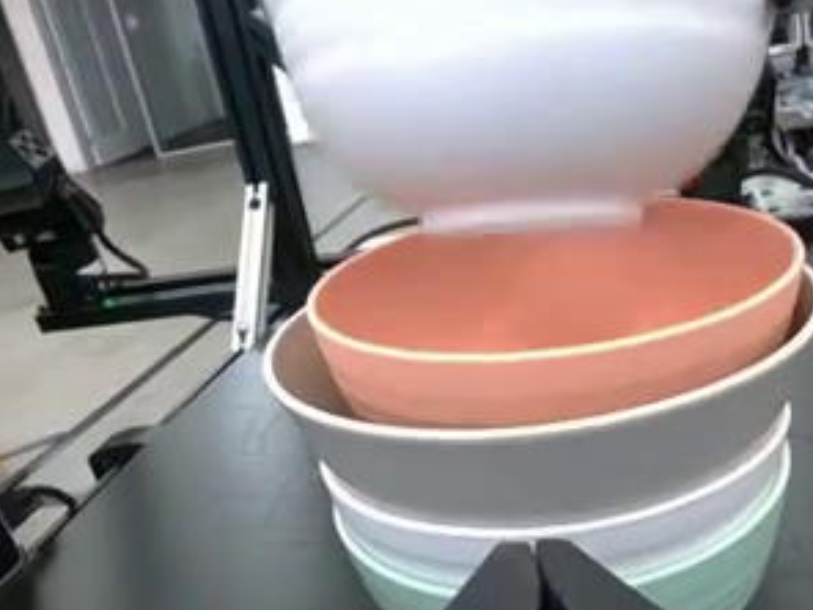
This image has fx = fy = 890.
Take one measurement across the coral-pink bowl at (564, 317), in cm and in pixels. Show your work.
True span: about 12.3 cm
Edge pixels: (319, 345), (799, 288)
Span in the image = sqrt((799 - 319)^2 + (345 - 288)^2) = 483 px
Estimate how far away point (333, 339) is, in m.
0.231
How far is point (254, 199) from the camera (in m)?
0.747
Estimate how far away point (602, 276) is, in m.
0.297
